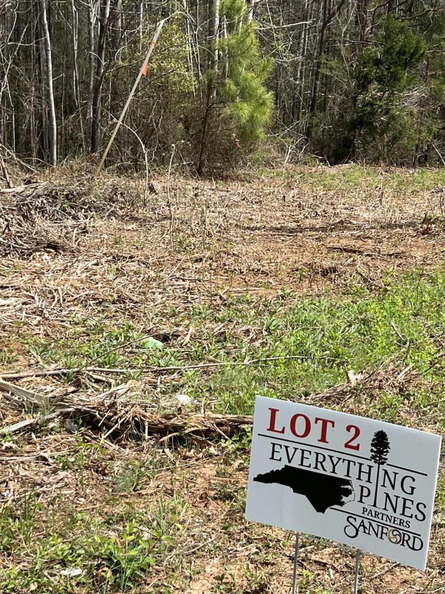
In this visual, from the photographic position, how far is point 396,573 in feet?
11.1

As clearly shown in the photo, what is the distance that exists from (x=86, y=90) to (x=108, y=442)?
19.4 meters

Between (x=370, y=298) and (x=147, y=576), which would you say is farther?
(x=370, y=298)

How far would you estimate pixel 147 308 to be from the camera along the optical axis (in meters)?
6.46

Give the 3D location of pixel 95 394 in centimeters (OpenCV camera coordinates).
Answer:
(-71, 54, 466)

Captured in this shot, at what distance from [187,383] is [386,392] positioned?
44.9 inches

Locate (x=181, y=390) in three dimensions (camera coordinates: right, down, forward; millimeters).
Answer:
(-237, 541, 4890)

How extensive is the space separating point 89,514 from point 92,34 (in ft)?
57.8

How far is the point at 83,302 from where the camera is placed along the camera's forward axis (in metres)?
6.61

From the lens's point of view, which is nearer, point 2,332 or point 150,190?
point 2,332

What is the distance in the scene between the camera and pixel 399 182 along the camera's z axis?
14.2 meters

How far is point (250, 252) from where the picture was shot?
336 inches

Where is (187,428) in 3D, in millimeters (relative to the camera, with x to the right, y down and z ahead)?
(-182, 683, 4345)

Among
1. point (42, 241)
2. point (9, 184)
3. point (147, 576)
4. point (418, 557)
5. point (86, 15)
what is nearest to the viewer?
point (418, 557)

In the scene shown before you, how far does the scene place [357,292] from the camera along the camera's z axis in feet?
23.0

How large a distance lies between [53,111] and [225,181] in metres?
6.07

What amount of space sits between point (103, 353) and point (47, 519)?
6.34ft

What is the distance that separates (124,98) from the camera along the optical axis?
15954mm

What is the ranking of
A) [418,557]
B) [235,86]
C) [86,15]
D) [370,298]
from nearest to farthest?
[418,557]
[370,298]
[235,86]
[86,15]

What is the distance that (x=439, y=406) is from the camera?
15.5 ft

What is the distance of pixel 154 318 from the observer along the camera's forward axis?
6224mm

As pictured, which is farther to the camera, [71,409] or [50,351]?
[50,351]

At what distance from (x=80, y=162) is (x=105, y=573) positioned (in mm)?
10991
